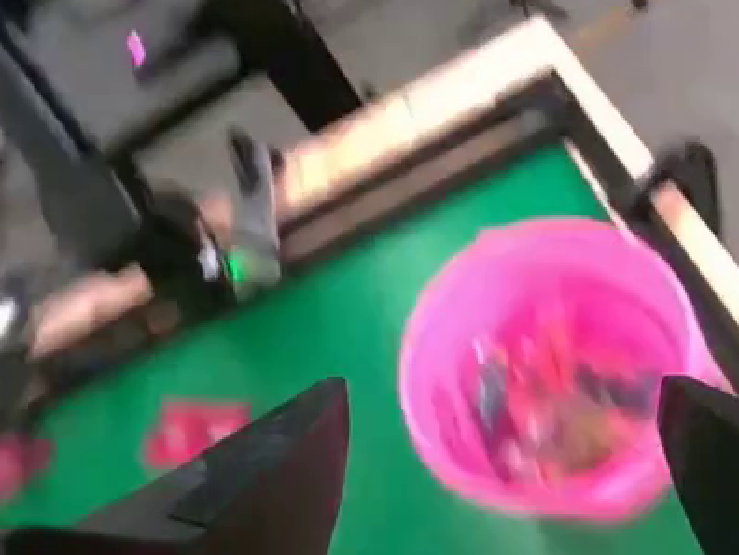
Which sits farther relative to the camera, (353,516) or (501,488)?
(353,516)

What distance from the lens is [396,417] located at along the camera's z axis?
44.2 cm

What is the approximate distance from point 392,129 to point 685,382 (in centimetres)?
56.3

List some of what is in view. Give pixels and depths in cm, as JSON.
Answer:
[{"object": "pink bucket", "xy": [501, 400], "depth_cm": 34.7}]

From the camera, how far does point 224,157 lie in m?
0.733

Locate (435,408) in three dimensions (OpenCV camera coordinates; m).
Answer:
(0.036, 0.069, 0.318)

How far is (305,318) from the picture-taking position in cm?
54.5

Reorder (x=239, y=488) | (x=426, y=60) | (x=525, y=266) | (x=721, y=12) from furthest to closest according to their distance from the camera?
(x=426, y=60), (x=721, y=12), (x=525, y=266), (x=239, y=488)

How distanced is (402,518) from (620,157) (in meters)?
0.311

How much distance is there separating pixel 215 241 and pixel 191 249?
3.9cm

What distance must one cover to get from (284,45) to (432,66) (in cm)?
142.1

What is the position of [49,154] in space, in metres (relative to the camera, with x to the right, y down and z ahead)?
(-0.235, -0.091, 0.490)

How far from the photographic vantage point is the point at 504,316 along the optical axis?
0.355 metres

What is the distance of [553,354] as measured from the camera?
0.347 m

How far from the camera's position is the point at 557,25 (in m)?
1.965

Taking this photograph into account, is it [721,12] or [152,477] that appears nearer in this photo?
[152,477]

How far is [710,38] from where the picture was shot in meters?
1.627

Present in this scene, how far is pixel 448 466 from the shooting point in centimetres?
27.5
